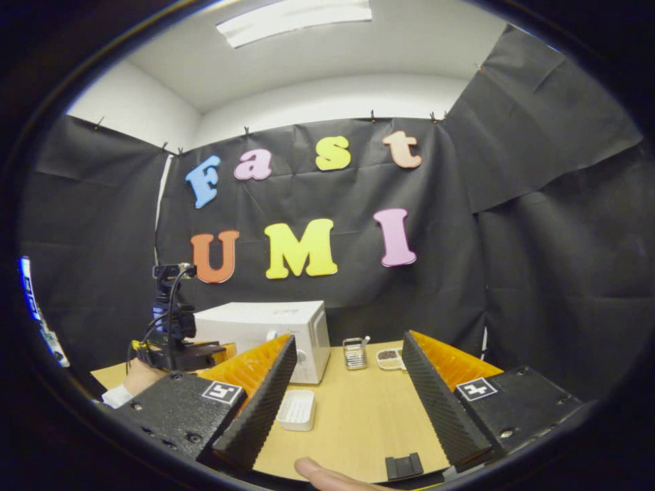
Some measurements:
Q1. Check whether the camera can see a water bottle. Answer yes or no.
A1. no

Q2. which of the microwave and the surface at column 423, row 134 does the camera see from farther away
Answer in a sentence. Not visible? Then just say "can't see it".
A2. As for the microwave and the surface at column 423, row 134, the farther away is the surface at column 423, row 134.

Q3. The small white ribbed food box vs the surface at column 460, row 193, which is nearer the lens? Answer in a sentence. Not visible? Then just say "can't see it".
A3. Between the small white ribbed food box and the surface at column 460, row 193, the one closer to the camera is the small white ribbed food box.

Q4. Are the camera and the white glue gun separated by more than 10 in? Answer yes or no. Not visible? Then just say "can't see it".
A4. can't see it

